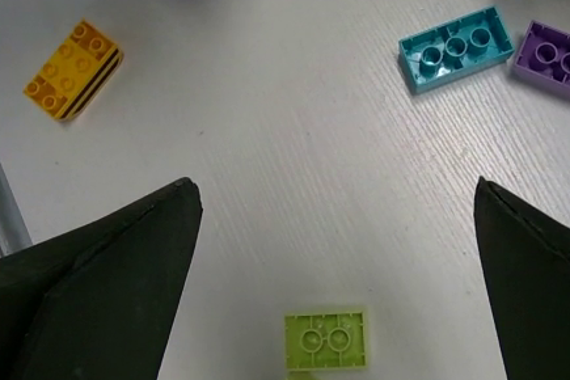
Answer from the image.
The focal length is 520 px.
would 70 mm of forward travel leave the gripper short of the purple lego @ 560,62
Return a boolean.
True
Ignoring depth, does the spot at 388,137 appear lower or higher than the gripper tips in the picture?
Higher.
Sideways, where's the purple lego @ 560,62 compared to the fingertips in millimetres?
Right by 127 mm.
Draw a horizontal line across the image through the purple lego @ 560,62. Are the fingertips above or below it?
Below.
